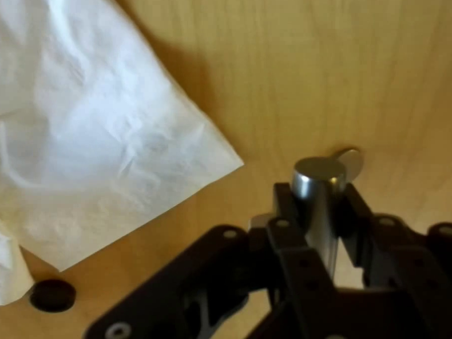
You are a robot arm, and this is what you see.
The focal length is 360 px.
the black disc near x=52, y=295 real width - 3.3 centimetres.
